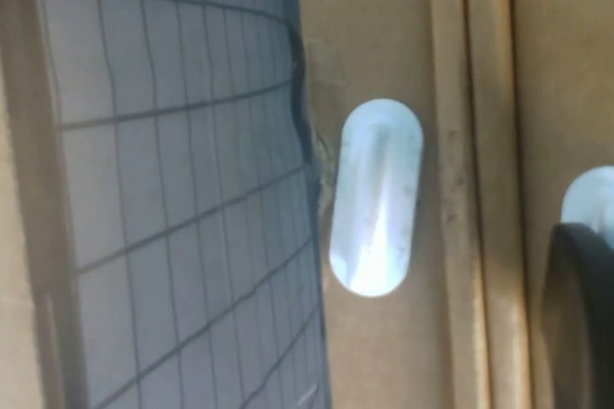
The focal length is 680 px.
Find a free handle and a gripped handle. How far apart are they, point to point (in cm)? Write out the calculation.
Free handle: at (379, 196), depth: about 13.2 cm
Gripped handle: at (607, 201), depth: about 12.2 cm
Difference across the image: about 4.0 cm
Depth difference = 13.2 - 12.2 = 1.0 cm
Straight-line distance = sqrt(difference across the image^2 + depth difference^2) = sqrt(4.0^2 + 1.0^2) = 4.1 cm
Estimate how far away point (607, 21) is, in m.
0.122
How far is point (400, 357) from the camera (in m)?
0.140
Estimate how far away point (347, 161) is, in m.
0.134
